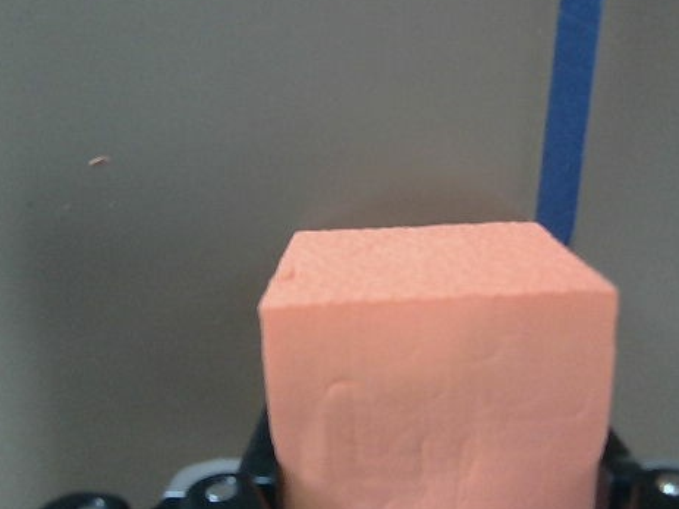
When you look at this picture and think about how far things are from the camera, which would you say is nearer, the point at (x=147, y=15) or the point at (x=651, y=508)?
Answer:
The point at (x=651, y=508).
How far is the point at (x=631, y=329) away from the point at (x=651, y=508)?
Answer:
Approximately 8.0 cm.
Check whether the distance from the camera to the point at (x=128, y=41) exceeds 40 cm. Answer yes or no.
Answer:
No.
What is the Euclidean distance between the point at (x=276, y=219) and the point at (x=582, y=228)?
Answer:
Approximately 7.5 cm.
Along the viewing direction, how far away is the point at (x=582, y=228)?
Answer:
Approximately 16.6 cm.
Let me know whether the point at (x=631, y=329) is farther from the camera than 7 cm. Answer yes or no.
Answer:
Yes.
